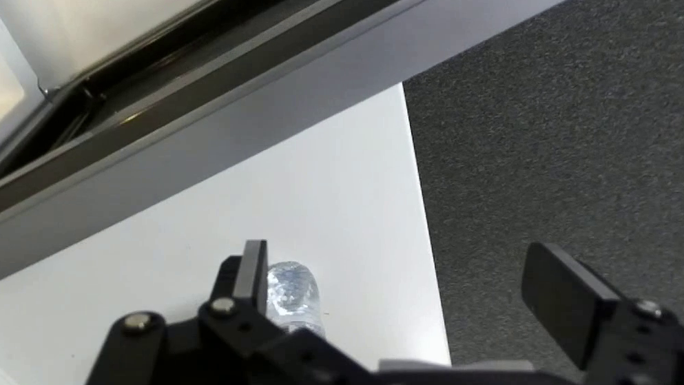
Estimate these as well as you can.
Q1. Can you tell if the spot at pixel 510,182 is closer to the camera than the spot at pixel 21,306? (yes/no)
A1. No.

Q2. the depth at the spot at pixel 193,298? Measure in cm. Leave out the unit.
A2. 55.5

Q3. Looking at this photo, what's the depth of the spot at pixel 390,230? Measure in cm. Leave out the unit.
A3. 54.4

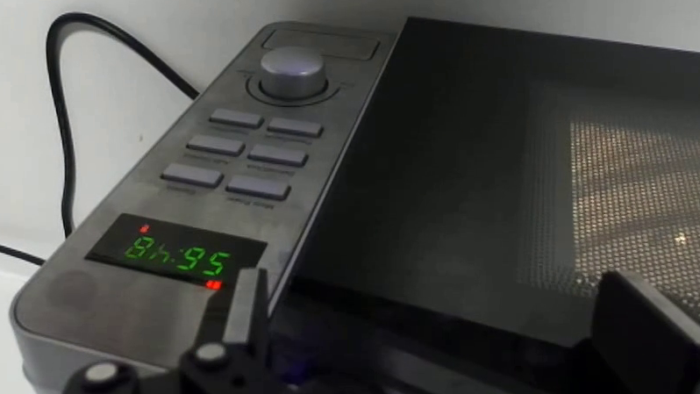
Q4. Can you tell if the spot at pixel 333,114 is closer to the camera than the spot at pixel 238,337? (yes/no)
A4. No.

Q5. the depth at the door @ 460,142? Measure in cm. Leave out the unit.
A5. 25.2

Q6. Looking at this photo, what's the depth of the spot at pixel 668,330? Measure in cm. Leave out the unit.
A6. 13.1

